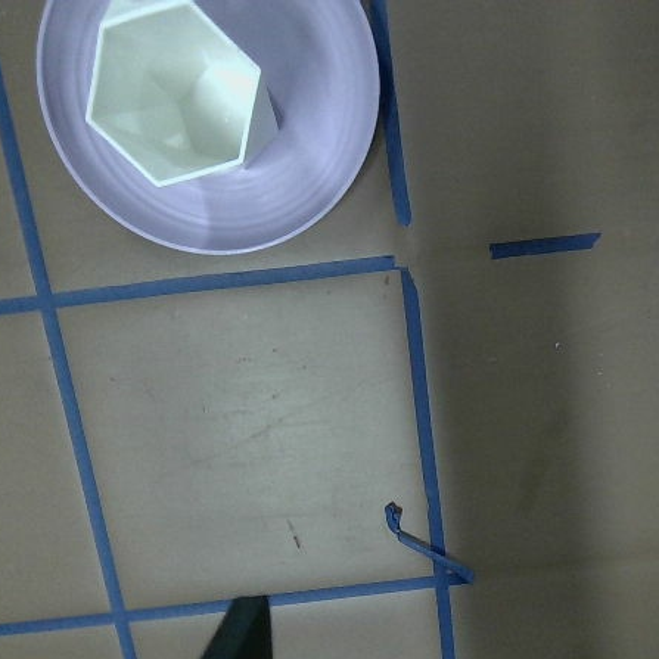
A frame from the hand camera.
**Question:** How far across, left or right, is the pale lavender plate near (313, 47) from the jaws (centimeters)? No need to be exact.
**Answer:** 8 centimeters to the left.

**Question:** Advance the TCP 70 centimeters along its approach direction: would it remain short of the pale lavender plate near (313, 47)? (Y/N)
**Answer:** N.

